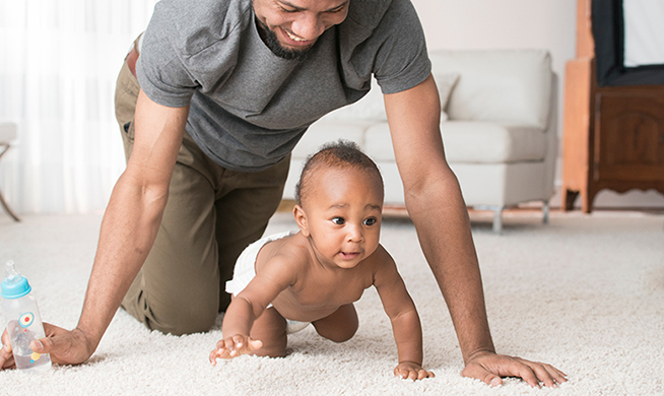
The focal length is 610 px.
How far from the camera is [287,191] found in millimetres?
2953

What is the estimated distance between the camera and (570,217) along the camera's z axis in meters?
3.45

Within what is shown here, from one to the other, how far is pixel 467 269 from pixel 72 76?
3.31 meters

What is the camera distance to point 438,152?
3.58ft

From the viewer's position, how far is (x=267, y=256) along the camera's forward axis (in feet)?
3.57

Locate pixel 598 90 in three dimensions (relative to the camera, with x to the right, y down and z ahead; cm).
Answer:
(157, -63, 357)

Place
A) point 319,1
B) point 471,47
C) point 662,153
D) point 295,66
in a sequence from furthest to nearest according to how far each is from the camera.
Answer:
point 471,47 > point 662,153 > point 295,66 > point 319,1

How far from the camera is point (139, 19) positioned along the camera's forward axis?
375 centimetres

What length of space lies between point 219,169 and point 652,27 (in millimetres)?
3069

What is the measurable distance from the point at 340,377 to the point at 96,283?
445 millimetres

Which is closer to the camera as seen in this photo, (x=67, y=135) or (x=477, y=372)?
(x=477, y=372)

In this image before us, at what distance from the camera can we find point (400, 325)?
40.9 inches

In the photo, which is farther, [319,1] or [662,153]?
[662,153]

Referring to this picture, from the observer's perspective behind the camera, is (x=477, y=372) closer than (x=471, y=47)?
Yes

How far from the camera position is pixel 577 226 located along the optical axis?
10.00 ft

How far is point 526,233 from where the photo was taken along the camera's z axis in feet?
9.36

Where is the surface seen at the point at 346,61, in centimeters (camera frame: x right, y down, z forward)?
(3, -24, 106)

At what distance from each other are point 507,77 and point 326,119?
97cm

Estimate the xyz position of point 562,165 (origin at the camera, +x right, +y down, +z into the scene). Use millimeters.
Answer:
(1550, -221, 4078)

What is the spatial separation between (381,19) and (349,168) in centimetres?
28

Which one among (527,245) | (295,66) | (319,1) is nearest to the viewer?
(319,1)

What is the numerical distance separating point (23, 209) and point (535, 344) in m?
3.38

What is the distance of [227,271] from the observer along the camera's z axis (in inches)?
62.2
